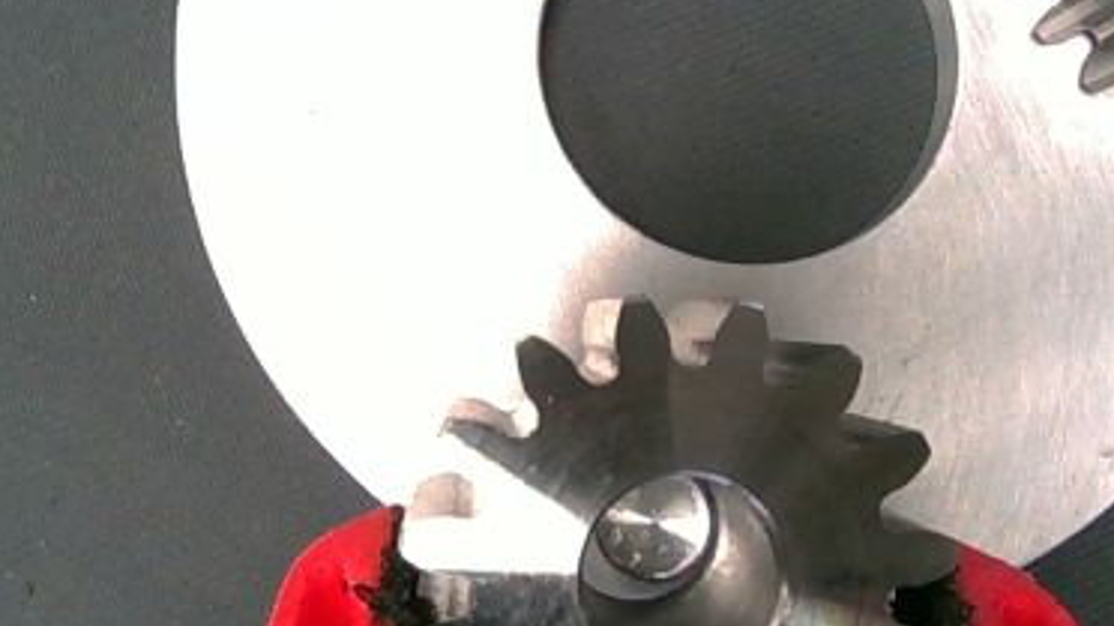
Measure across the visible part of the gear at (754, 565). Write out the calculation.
Actual size ≈ 3.8 cm
Edge pixels: (434, 608), (941, 541)
Size in the image = √((941 - 434)² + (608 - 541)²) = 511 px
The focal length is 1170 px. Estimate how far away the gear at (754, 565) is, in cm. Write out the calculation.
Depth = focal length × actual size / size in the image = 1170 × 3.8 / 511 = 8.7 cm
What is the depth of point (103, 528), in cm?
13.8
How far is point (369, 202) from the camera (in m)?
0.136
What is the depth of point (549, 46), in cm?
14.3
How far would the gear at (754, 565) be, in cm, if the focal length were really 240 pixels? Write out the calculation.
Depth = focal length × actual size / size in the image = 240 × 3.8 / 511 = 1.8 cm
